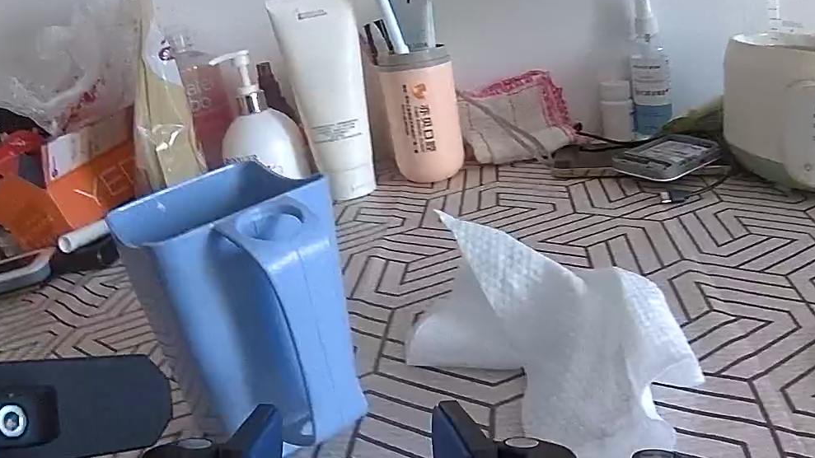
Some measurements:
Suppose the picture is shown in a mirror. Does the white paper towel at pixel (592, 337) then appear on the right? Return JSON. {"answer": "no"}
Which half of the photo, left or right, would you crop off to get rid of the part of the white paper towel at pixel (592, 337)? Return JSON. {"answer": "right"}
